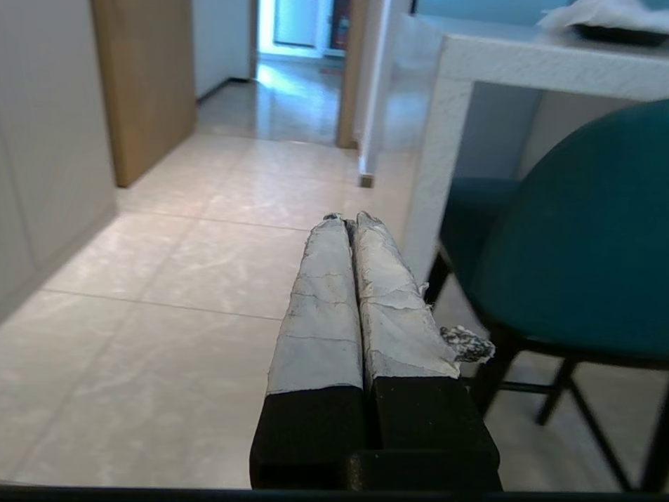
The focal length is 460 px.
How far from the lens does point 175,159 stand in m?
2.534

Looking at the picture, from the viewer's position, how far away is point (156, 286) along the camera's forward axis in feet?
4.876

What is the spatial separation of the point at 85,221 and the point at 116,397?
816 mm

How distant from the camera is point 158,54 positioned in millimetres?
2269

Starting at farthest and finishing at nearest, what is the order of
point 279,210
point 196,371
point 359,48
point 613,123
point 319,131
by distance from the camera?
point 319,131 → point 359,48 → point 279,210 → point 196,371 → point 613,123

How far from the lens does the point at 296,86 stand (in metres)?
4.637

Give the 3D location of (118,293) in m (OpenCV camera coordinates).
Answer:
(-0.703, 0.136, 1.430)

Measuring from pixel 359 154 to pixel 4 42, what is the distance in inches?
80.56

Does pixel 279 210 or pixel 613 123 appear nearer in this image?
pixel 613 123

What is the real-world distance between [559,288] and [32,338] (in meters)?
1.313

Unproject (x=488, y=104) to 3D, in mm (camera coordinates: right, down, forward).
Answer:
(723, -690, 2200)

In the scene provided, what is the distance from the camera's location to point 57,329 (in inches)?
49.27

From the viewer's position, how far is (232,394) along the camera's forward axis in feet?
3.715

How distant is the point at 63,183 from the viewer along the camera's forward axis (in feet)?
4.816

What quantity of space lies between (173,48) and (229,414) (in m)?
2.138

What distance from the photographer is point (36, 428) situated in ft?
3.202

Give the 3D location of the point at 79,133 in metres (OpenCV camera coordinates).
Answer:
(-0.893, -0.413, 1.536)

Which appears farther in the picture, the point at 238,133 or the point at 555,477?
the point at 238,133

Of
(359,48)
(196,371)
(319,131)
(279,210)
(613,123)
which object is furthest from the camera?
(319,131)

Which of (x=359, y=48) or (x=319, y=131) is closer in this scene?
(x=359, y=48)

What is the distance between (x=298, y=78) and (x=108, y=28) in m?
3.469

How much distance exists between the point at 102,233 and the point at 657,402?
192.4 centimetres

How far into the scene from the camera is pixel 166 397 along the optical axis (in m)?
1.096
